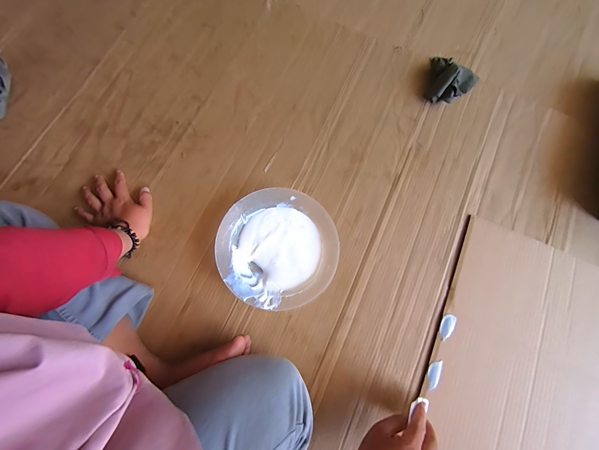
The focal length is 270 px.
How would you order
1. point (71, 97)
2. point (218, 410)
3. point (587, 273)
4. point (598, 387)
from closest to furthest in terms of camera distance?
point (218, 410) → point (598, 387) → point (587, 273) → point (71, 97)

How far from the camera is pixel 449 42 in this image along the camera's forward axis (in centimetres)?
63.1

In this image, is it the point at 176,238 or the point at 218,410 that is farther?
the point at 176,238

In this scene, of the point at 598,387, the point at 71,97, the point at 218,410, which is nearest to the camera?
the point at 218,410

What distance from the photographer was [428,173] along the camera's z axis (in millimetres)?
564

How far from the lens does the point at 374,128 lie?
58.3 cm

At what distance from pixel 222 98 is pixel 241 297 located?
42.9 centimetres

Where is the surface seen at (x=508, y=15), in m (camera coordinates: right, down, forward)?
(0.512, -0.513, 0.652)

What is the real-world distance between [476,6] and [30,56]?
3.406 feet

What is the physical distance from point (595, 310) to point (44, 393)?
2.604 feet

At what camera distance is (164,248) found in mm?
503

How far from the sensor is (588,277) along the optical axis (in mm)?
508

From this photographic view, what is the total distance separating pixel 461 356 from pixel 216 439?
416 millimetres

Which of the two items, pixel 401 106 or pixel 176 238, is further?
pixel 401 106

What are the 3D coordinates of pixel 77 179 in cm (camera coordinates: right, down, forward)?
(-44.0, -9.0, 52.8)

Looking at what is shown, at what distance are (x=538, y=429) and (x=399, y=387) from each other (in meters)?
0.24

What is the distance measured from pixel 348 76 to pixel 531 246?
52.1cm

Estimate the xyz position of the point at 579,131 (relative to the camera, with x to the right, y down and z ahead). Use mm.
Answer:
(617, -205, 585)

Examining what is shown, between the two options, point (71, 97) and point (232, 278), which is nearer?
point (232, 278)

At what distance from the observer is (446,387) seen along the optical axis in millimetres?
462

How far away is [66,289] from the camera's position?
33.0 cm

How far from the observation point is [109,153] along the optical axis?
543mm

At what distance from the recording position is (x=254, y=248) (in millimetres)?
499
